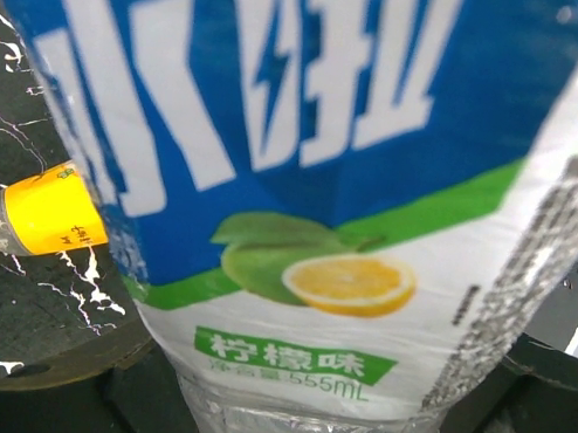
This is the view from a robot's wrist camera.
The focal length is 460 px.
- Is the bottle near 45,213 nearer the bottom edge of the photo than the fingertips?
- no
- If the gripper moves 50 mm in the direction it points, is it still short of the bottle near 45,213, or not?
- yes
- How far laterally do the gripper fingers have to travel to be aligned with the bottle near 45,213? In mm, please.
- 167 mm to the left
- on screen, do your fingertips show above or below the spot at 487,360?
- above
